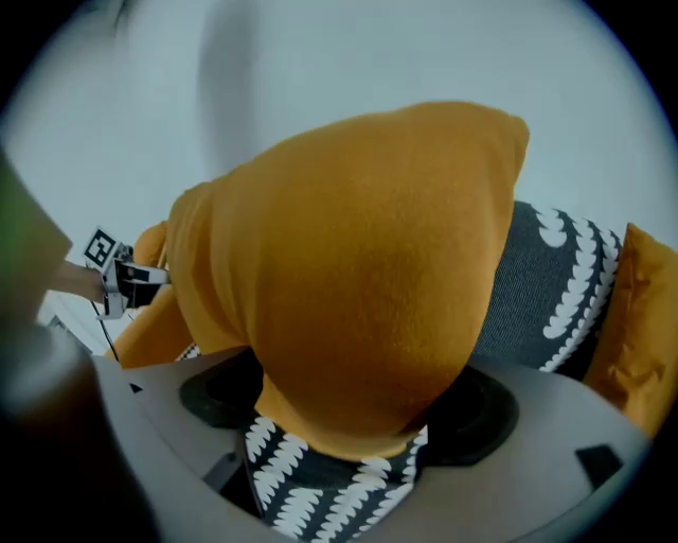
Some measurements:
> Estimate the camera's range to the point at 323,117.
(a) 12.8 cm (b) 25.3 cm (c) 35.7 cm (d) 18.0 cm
d
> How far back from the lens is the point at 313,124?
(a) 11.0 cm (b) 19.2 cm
b
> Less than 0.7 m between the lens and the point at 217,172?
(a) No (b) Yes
b
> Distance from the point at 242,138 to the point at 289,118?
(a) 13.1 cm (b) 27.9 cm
a
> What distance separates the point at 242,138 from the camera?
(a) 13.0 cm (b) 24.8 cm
b
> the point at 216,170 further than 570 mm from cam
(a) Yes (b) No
b
